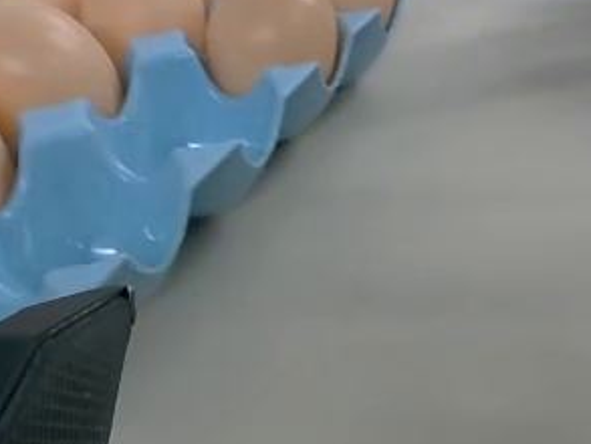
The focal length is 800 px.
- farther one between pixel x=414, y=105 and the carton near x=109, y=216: pixel x=414, y=105
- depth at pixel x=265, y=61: 9.2 inches
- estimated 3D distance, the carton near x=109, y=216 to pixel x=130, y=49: 2.3 inches
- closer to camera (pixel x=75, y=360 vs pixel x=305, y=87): pixel x=75, y=360
